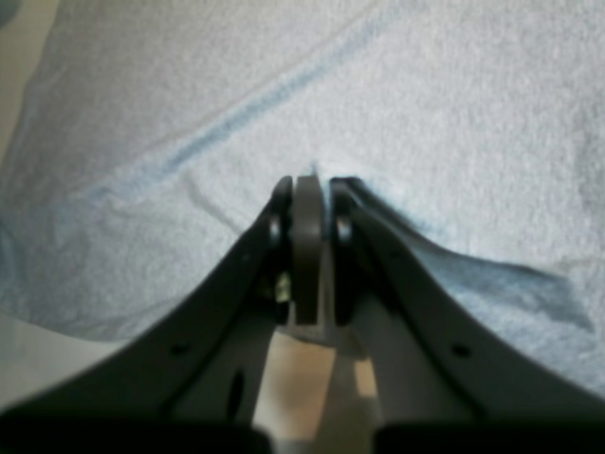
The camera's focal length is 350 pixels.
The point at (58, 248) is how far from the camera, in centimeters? 36.4 cm
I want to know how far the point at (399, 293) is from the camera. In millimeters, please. 70 mm
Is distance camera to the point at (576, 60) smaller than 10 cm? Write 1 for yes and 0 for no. 0
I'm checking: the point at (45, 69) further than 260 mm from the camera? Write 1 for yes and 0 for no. 1
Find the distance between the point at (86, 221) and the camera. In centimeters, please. 35.6 cm
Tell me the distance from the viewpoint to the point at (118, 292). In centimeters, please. 32.0 cm
